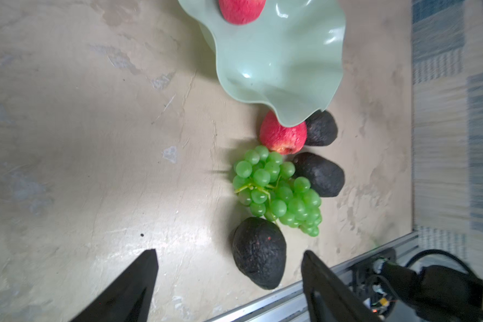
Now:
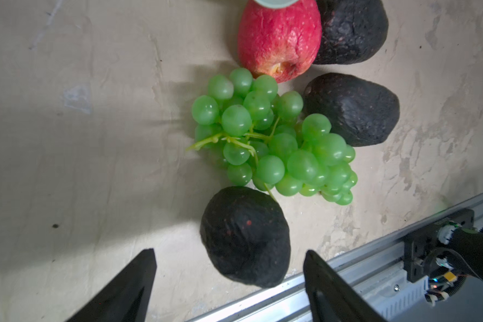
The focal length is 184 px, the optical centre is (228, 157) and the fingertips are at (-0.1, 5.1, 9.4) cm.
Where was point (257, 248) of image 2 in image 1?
[273, 254]
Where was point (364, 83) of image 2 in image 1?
[326, 161]
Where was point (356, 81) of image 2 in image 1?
[322, 160]
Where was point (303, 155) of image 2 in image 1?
[297, 200]
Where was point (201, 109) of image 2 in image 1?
[243, 169]
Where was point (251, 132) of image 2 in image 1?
[268, 184]
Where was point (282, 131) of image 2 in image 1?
[283, 185]
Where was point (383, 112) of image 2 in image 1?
[336, 179]
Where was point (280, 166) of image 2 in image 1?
[284, 206]
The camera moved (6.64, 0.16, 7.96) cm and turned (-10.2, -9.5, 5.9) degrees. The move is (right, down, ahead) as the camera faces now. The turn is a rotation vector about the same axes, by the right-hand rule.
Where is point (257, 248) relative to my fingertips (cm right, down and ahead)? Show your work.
In image 1: (273, 254)
Lens distortion: small
Corrected for the turn = (273, 254) rotated by (10.2, 9.5, -5.9) degrees = (311, 213)
Disparity in x = 311 - 257 = 54 px
Pixels from centre = 311 - 228 = 83 px
Depth = (focal length * move right - pixels from centre * move ahead) / disparity = (184 * 6.64 - 83 * 7.96) / 54 = (1221.76 - 660.68) / 54 = 561.08 / 54 = 10.4 cm
Right of the camera: about 1.6 cm
Down from the camera: about 4.8 cm
From the fingertips = (right, down, depth) - fingertips = (1.6, 4.8, 10.4) - (-0.1, 5.1, 9.4) = (1.7, -0.3, 1.0) cm
Between the fingers? maybe
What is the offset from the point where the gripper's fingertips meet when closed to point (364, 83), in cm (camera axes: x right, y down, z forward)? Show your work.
In image 1: (326, 161)
Lens distortion: small, but non-square pixels can throw off triangulation
Depth by eye: about 14.9 cm
Right of the camera: about 11.1 cm
Down from the camera: about -5.6 cm
From the fingertips = (right, down, depth) - fingertips = (11.1, -5.6, 14.9) - (-0.1, 5.1, 9.4) = (11.2, -10.7, 5.5) cm
Between the fingers? no
